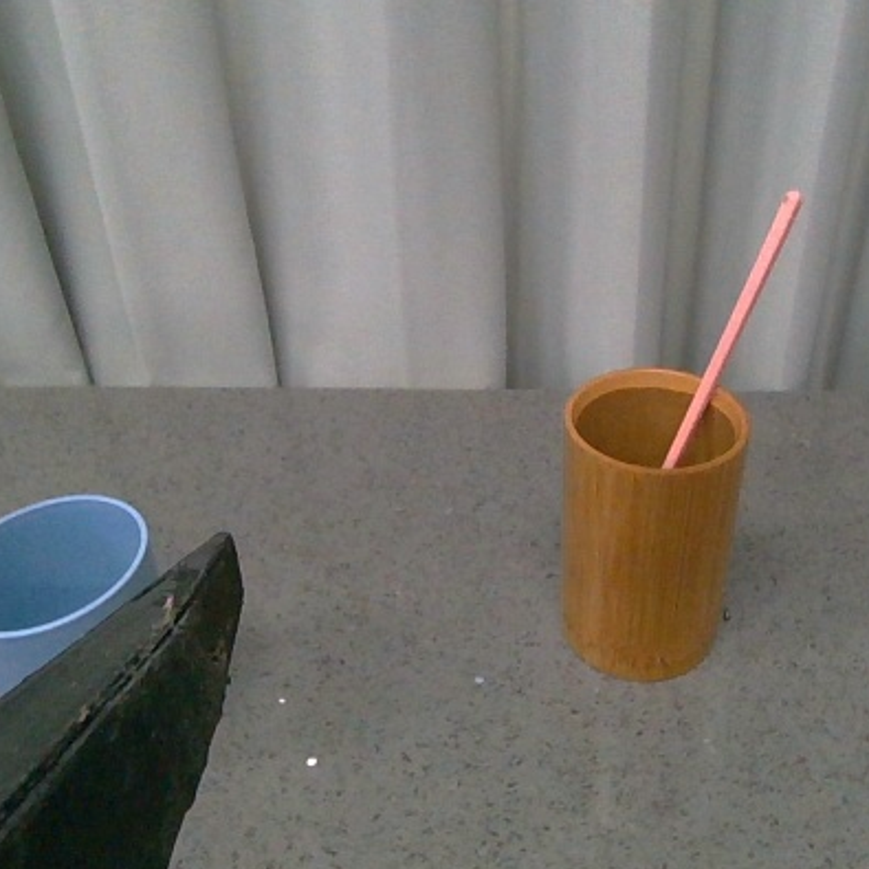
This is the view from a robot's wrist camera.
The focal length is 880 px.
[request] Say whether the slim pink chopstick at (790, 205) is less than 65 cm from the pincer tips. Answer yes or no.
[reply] Yes
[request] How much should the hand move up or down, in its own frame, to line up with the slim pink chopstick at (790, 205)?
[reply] Down by 6.9 cm
